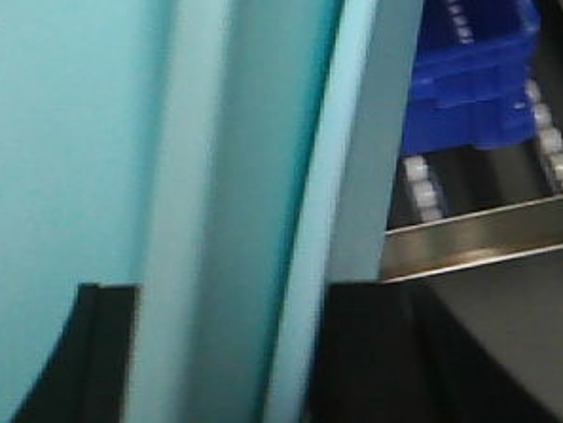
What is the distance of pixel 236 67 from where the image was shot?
0.089m

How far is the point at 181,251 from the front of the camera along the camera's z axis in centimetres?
8.5

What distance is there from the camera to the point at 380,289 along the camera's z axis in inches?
4.25

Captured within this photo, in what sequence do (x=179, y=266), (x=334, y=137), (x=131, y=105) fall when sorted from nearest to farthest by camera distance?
(x=179, y=266)
(x=334, y=137)
(x=131, y=105)

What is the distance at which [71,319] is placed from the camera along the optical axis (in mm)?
102

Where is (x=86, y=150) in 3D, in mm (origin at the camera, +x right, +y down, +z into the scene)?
(-39, -12, 189)

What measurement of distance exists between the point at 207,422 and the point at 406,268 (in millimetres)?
924

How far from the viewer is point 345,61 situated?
11.2cm

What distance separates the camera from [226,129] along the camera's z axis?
8.9cm

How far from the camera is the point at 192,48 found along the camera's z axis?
86 mm

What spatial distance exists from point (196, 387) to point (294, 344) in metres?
0.014

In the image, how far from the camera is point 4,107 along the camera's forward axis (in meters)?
0.194

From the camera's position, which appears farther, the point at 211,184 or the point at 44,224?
the point at 44,224

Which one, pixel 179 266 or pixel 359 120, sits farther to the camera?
pixel 359 120

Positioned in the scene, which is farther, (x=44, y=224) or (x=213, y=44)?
(x=44, y=224)

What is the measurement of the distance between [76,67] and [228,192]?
0.108 m

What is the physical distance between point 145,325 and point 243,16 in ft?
0.100

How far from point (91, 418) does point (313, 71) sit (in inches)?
1.84

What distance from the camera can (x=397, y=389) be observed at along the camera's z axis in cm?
9.5

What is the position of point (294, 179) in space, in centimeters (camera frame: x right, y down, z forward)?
(0.2, -0.4, 10.7)

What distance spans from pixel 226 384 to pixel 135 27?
0.330ft

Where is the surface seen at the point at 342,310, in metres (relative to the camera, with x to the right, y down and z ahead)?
(0.007, 0.011, 0.105)

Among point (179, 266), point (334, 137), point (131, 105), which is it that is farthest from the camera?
point (131, 105)
